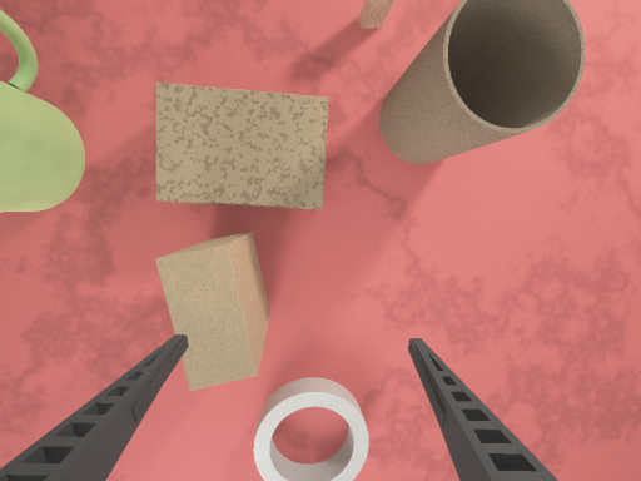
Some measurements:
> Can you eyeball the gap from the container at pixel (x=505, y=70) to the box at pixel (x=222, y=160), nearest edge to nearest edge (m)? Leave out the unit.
0.051
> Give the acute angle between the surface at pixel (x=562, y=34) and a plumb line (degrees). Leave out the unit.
0
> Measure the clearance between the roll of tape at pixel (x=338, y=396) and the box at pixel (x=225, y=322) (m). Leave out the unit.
0.071
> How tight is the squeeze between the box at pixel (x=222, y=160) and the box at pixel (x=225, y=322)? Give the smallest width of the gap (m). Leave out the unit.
0.022
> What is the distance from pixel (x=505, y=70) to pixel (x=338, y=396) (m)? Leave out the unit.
0.290
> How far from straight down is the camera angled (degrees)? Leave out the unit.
8
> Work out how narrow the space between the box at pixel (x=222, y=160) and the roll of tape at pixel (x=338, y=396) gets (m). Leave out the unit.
0.160
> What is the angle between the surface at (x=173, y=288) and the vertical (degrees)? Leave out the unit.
90
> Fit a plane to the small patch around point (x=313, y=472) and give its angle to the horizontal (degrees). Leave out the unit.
90
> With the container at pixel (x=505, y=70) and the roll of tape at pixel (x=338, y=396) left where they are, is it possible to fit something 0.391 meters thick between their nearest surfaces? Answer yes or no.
No
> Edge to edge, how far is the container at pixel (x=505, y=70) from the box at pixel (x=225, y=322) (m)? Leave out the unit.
0.143
